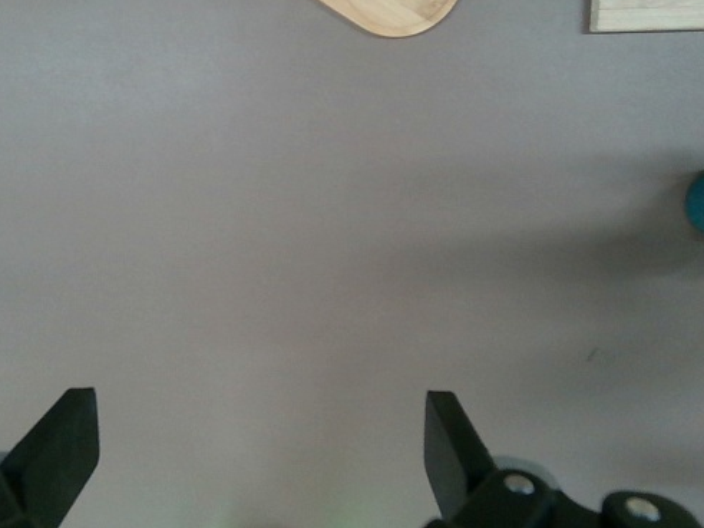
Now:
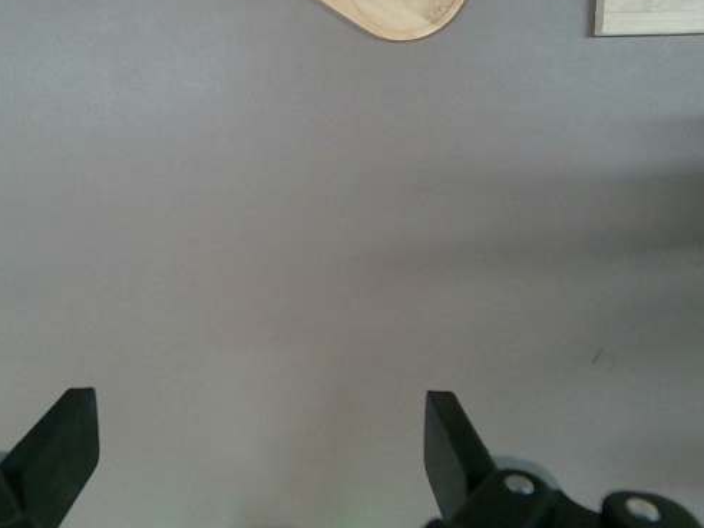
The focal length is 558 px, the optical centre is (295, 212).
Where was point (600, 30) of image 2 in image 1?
[595, 27]
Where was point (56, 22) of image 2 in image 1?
[49, 18]
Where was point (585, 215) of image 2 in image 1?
[580, 213]
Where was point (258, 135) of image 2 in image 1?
[252, 132]
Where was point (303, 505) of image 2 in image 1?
[298, 503]
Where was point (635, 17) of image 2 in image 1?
[631, 14]
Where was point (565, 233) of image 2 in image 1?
[560, 230]
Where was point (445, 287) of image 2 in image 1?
[439, 285]
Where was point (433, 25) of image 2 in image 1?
[428, 21]
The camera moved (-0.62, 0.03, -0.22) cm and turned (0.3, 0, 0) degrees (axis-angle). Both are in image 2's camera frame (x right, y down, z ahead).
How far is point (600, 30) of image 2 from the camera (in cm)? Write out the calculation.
In image 1: (595, 27)
Lens distortion: small
Corrected for the turn = (595, 27) rotated by (-0.3, 0, 0) degrees = (594, 30)
Disparity in x = 594 - 600 = -6 px, too small to triangulate
Estimated depth ≈ 56.3 cm
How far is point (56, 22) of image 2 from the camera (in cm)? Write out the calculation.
In image 1: (49, 18)
Lens distortion: small
Corrected for the turn = (49, 18) rotated by (-0.3, 0, 0) degrees = (49, 21)
Disparity in x = 49 - 56 = -7 px, too small to triangulate
Estimated depth ≈ 59.2 cm
